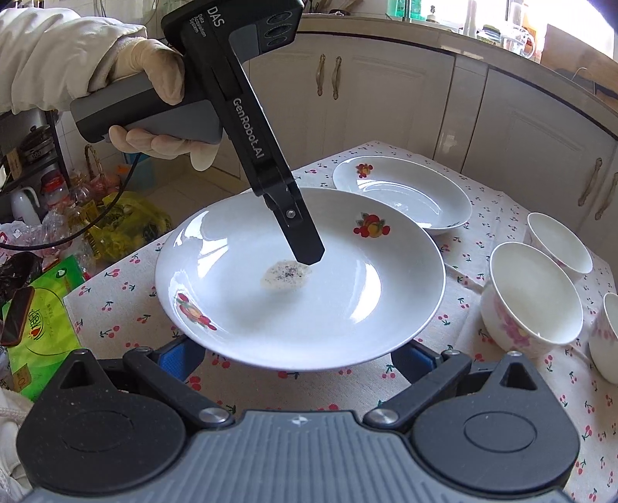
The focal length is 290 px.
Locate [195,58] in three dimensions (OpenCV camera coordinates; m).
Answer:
(-0.060, -0.118, 0.124)

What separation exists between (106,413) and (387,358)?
182 millimetres

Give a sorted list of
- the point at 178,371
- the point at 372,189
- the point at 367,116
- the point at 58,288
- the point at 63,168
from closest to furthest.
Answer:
the point at 178,371 → the point at 372,189 → the point at 58,288 → the point at 367,116 → the point at 63,168

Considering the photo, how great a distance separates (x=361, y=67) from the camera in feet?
2.160

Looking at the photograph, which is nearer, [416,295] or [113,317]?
[416,295]

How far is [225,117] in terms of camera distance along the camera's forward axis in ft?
0.403

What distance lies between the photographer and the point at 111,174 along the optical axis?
4.076 ft

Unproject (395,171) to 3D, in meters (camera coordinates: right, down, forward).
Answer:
(0.137, -0.137, 0.385)

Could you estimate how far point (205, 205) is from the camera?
1.307 meters

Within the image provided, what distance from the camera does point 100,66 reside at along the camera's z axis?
13.2 cm

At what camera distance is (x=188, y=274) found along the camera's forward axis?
6.04 inches

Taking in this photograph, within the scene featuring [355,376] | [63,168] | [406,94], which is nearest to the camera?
[355,376]

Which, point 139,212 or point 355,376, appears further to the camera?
point 139,212

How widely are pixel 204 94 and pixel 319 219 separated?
0.405 ft

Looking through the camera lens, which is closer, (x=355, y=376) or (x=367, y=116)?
(x=355, y=376)

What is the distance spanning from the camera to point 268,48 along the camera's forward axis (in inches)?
6.95

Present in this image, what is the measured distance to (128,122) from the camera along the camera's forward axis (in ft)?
0.523

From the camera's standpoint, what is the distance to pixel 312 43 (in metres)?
0.695

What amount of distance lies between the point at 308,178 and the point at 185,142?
0.235m

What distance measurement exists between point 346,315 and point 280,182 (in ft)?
0.248

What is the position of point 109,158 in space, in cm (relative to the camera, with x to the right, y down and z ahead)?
(-108.4, -60.6, 128.1)

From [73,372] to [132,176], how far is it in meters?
1.534

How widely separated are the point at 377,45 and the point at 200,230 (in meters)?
0.753
